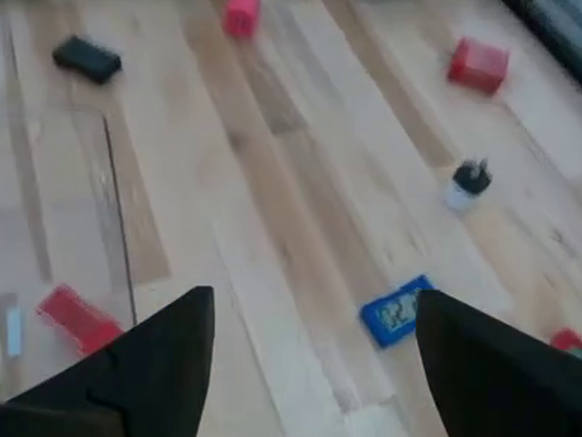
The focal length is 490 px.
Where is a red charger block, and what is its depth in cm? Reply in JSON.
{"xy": [479, 61], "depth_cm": 52.9}
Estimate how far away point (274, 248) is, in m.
0.422
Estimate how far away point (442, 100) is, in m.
0.531
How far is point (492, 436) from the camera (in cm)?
7.6
